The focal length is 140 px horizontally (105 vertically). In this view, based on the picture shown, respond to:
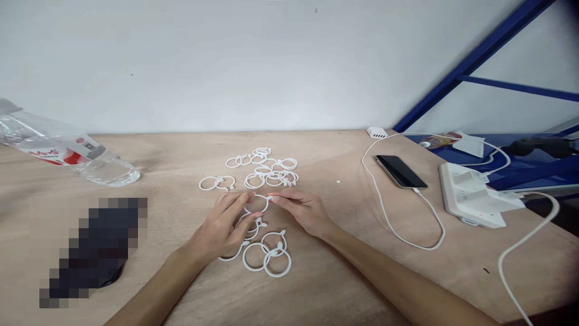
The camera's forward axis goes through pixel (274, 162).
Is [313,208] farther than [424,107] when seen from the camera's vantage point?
No

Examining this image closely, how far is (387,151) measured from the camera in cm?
47.8

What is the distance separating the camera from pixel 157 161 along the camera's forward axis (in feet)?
1.271

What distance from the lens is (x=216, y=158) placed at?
408 mm

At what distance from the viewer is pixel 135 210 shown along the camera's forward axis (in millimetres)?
263

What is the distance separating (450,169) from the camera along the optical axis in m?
0.390

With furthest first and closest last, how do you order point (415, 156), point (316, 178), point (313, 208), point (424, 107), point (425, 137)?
point (425, 137)
point (424, 107)
point (415, 156)
point (316, 178)
point (313, 208)

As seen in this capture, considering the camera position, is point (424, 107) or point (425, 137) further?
point (425, 137)

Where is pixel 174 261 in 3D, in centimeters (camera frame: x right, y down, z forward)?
(-13.5, 17.7, 18.9)

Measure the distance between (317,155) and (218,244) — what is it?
0.373 metres

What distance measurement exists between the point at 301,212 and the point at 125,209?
33.8cm

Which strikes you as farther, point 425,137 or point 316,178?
point 425,137

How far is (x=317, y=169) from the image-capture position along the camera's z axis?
39.3cm

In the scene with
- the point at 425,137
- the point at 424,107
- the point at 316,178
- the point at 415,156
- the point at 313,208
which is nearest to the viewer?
the point at 313,208

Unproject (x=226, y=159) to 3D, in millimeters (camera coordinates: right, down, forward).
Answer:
(-138, -10, 405)

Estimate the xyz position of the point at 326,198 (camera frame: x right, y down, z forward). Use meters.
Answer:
(0.121, 0.111, 0.322)

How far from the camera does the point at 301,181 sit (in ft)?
1.171

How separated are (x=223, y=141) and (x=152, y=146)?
21.2cm

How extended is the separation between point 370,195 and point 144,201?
479 mm

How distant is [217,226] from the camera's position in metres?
0.192

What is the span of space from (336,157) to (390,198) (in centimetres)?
18.8

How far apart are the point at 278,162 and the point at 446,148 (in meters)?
0.816

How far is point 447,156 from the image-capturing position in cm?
62.6
